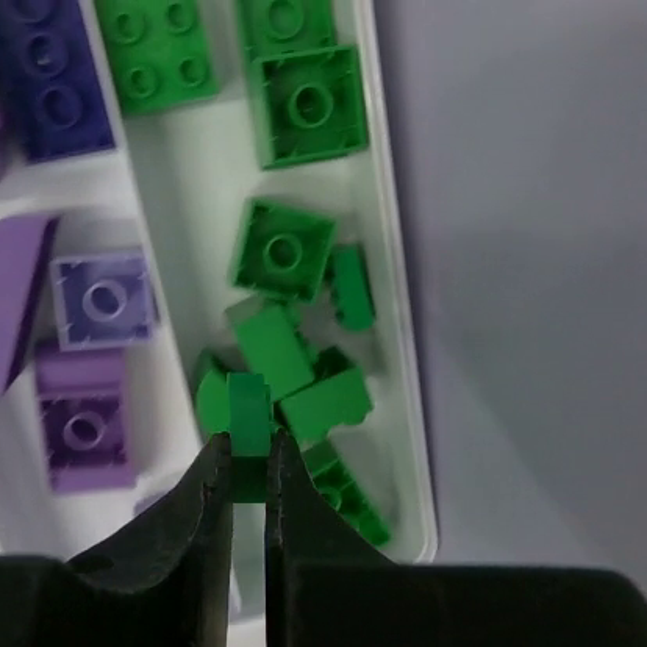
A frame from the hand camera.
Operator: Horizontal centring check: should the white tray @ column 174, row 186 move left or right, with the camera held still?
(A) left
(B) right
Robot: B
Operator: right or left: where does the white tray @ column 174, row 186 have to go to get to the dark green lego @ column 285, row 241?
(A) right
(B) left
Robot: A
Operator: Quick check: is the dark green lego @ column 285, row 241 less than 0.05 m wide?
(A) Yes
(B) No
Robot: A
